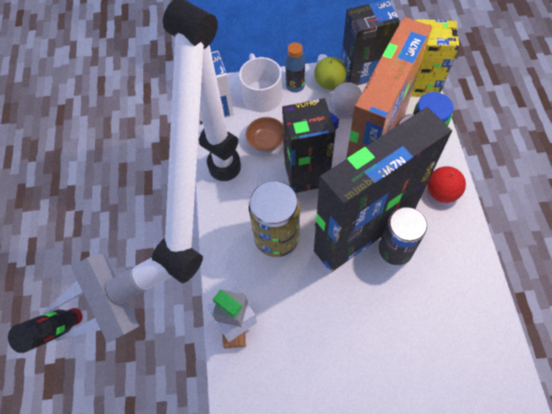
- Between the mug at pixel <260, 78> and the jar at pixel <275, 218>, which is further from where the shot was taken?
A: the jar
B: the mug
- B
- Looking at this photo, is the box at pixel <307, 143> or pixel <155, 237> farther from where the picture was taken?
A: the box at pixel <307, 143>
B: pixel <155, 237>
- B
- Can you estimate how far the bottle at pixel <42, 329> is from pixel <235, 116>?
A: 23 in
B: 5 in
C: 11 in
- A
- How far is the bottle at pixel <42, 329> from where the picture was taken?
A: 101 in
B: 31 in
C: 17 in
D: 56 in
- B
